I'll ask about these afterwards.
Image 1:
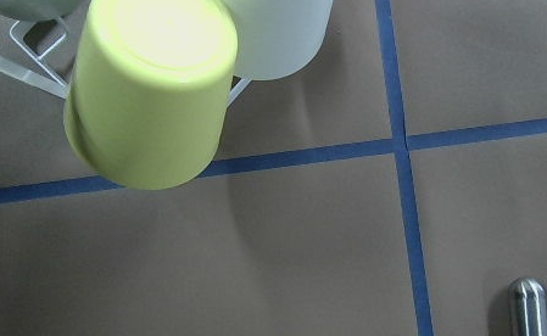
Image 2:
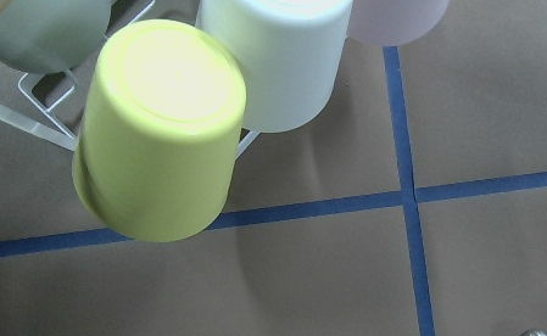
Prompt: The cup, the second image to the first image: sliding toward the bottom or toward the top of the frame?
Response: toward the top

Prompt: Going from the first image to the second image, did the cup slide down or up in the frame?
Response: down

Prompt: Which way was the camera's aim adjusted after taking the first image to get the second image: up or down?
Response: up

